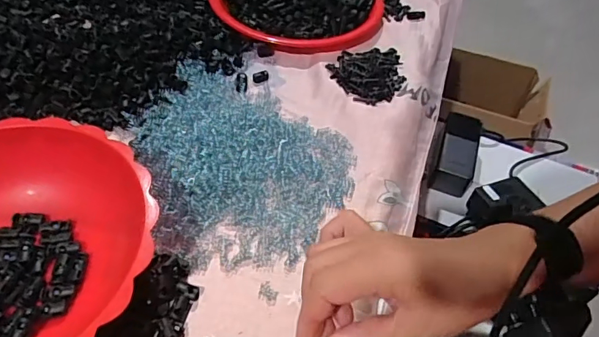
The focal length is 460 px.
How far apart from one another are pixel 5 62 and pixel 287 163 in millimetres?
348

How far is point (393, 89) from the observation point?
0.597 m

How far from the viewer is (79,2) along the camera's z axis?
2.189 feet

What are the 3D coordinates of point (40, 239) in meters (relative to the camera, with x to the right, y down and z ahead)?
(-0.233, 0.063, 0.411)

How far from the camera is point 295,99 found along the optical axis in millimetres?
579

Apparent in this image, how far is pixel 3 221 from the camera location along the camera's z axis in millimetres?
422

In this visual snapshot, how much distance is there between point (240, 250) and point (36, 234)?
18.4cm

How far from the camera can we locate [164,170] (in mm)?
471

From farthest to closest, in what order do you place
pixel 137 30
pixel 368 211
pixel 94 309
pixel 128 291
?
pixel 137 30
pixel 368 211
pixel 94 309
pixel 128 291

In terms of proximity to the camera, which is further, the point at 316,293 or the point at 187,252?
the point at 187,252

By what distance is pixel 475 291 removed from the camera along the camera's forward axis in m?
0.286

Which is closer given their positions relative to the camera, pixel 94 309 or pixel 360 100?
pixel 94 309

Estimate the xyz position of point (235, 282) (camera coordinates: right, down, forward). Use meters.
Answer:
(-0.056, 0.100, 0.413)

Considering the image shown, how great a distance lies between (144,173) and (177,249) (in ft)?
0.256

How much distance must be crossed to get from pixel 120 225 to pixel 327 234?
0.194 meters

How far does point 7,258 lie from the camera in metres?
0.398

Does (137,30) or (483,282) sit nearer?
(483,282)

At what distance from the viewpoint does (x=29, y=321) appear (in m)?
0.361

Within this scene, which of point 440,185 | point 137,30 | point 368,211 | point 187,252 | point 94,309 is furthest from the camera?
point 440,185

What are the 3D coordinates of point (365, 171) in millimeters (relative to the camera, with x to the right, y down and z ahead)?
(71, 2, 504)

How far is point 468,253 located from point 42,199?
0.372 meters

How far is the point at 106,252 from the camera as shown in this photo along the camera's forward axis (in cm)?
41.0

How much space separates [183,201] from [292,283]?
0.431ft
